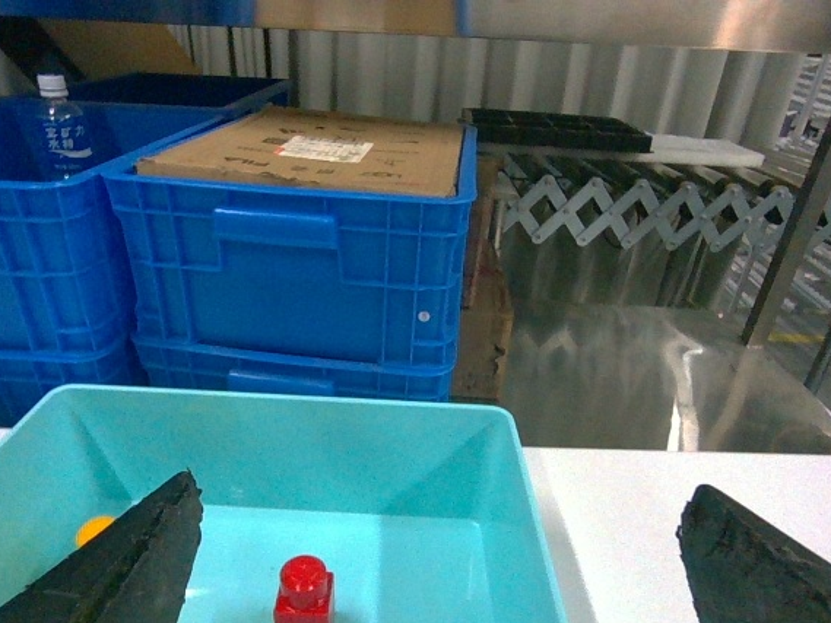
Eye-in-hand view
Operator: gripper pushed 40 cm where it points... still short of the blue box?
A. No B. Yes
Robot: A
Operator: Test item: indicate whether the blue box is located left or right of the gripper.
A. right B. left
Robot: B
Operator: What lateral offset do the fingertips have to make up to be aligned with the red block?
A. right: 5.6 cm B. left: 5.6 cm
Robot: B
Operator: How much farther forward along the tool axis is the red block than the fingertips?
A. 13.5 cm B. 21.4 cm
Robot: A
